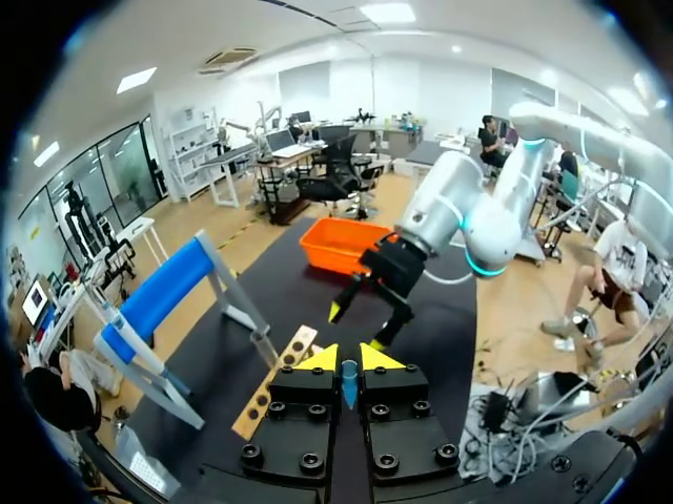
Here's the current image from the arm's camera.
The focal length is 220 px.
Query: Find the depth of the point at (x=329, y=219). Use a full sentence.
Result: The camera is separated from the point at (x=329, y=219) by 27.8 in.
Query: Please verify whether the lens is less than 6.7 in from the point at (x=506, y=256). (Y/N)
Result: N.
Query: Report the depth value at the point at (x=184, y=319). Use a full sentence.
Result: The z-distance from the camera to the point at (x=184, y=319) is 55.8 in.
Query: Which is farther out, the point at (x=285, y=432) or the point at (x=225, y=107)? Use a full sentence.
Result: Ranking the point at (x=285, y=432) and the point at (x=225, y=107) by depth, the farther comes out as the point at (x=225, y=107).
